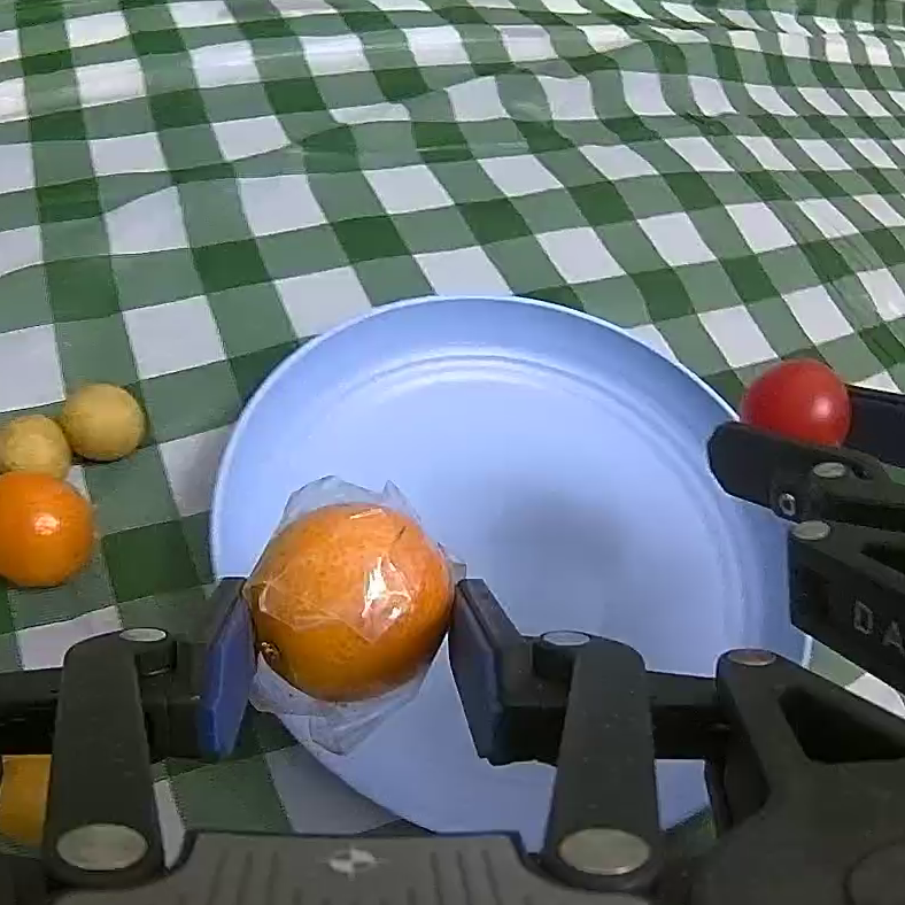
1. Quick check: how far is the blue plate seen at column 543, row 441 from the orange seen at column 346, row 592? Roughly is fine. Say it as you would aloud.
Eighteen centimetres
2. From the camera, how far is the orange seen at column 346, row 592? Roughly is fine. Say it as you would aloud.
Fourteen centimetres
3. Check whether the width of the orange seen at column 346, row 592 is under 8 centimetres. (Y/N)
Y
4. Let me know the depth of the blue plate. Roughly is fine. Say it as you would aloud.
Thirty-one centimetres
